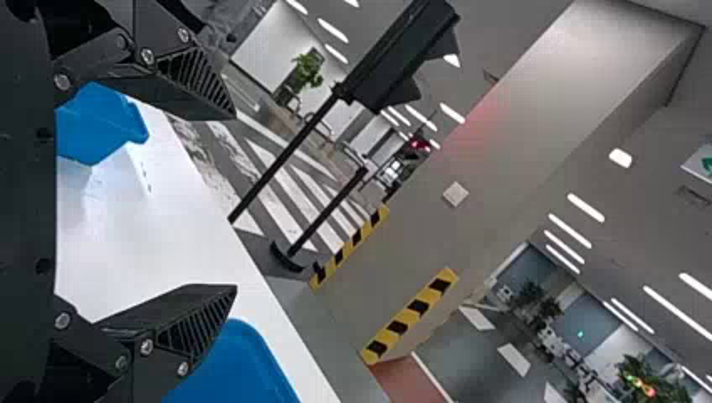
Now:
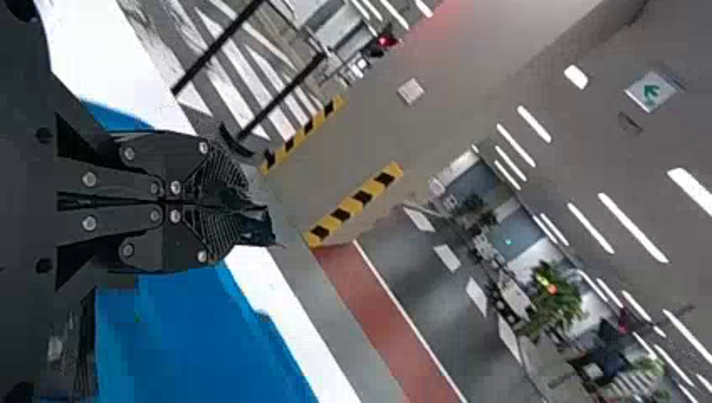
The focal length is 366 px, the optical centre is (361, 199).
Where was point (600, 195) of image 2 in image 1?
[681, 276]
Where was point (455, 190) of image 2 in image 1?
[508, 279]
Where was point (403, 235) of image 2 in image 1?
[462, 339]
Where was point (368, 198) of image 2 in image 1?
[425, 307]
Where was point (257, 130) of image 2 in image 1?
[307, 244]
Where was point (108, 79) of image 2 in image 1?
[196, 258]
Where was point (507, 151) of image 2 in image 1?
[558, 235]
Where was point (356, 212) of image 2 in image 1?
[414, 323]
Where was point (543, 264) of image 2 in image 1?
[629, 359]
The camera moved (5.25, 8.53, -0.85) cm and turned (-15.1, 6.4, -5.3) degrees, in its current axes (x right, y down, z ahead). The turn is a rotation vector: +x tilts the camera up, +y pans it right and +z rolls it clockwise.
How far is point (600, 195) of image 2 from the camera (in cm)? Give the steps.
In image 1: (681, 276)
Lens distortion: small
Corrected for the turn = (681, 276) rotated by (15.1, -6.4, 5.3) degrees = (605, 200)
Parallax in x = 605 - 600 = 5 px, too small to triangulate
Estimated depth ≈ 572.5 cm
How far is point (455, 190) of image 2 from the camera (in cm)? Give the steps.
In image 1: (508, 279)
Lens distortion: small
Corrected for the turn = (508, 279) rotated by (15.1, -6.4, 5.3) degrees = (456, 191)
Parallax in x = 456 - 455 = 1 px, too small to triangulate
Estimated depth ≈ 1050.4 cm
